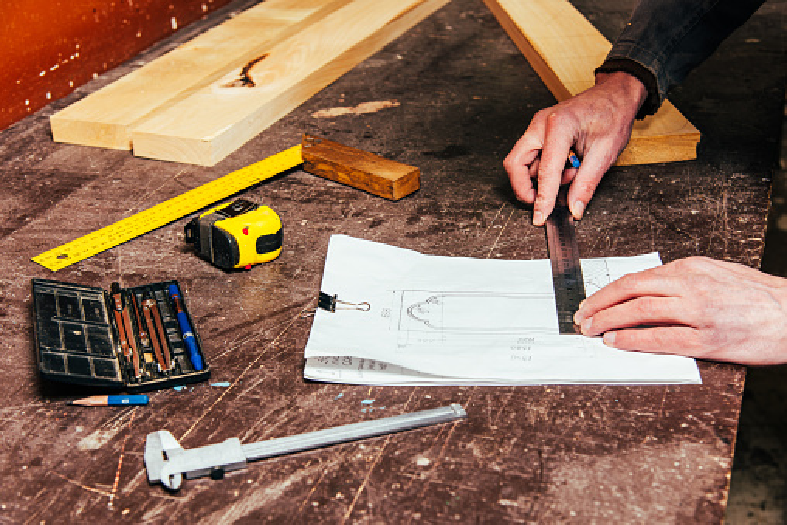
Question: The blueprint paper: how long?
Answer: 11.3 inches.

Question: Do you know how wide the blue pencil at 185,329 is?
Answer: 0.3 inches.

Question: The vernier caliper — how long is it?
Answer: 8.3 inches.

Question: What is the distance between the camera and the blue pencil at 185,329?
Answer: 33.4 inches.

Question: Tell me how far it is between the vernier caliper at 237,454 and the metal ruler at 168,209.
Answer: 14.0 inches.

